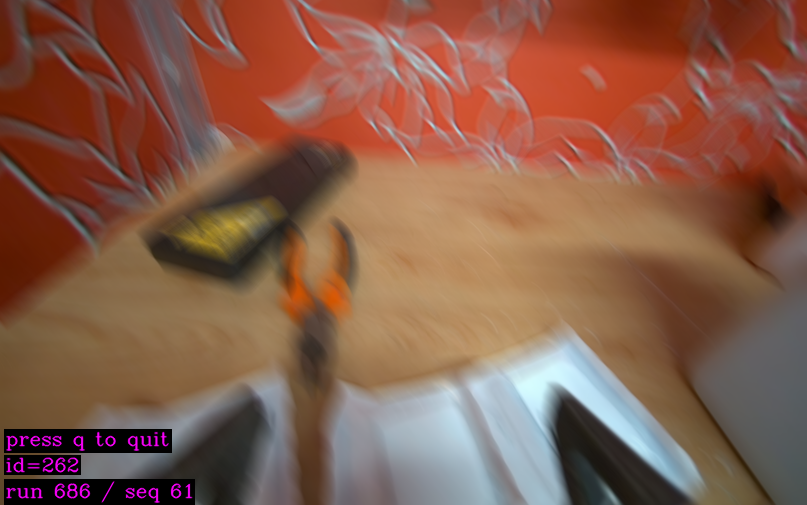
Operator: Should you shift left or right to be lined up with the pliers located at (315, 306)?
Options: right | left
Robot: left
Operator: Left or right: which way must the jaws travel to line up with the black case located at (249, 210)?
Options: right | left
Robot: left
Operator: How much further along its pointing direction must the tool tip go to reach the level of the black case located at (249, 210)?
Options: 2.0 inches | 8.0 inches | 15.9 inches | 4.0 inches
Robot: 8.0 inches
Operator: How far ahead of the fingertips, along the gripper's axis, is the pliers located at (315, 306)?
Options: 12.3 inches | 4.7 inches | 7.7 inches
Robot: 4.7 inches
